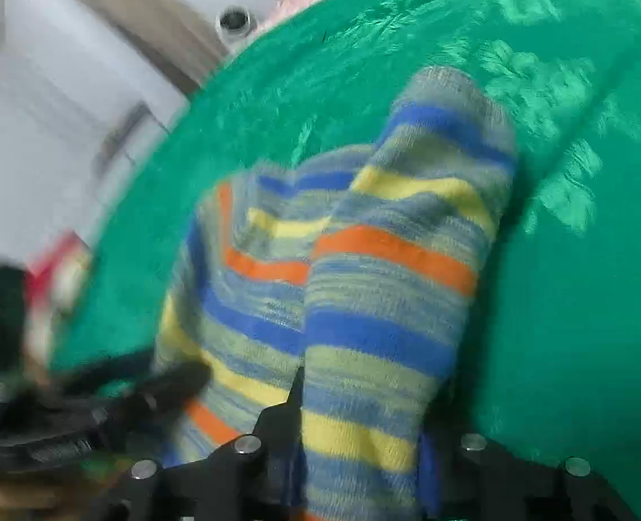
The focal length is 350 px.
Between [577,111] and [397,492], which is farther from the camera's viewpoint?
[577,111]

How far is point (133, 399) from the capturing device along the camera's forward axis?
13.8 centimetres

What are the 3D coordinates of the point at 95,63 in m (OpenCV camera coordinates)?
(-1.559, -1.378, 1.754)

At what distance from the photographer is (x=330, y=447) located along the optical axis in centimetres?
7.4

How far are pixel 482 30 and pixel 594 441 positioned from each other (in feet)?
0.846

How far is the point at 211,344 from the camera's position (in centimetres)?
16.6

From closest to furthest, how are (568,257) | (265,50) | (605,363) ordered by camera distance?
(605,363)
(568,257)
(265,50)

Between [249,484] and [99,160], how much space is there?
107.87 inches

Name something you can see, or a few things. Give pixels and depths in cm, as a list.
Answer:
- green bedspread (636,239): 7.3 cm

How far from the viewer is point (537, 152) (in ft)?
0.373

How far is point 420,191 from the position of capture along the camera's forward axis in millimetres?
99

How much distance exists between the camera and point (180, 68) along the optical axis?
2064mm

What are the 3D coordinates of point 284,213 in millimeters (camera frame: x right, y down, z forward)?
(-19, -24, 180)

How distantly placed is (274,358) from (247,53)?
98.1 cm

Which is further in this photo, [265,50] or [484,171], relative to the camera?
[265,50]

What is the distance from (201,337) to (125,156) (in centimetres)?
235.9

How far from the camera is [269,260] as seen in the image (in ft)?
0.536

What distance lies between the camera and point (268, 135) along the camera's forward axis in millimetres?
298
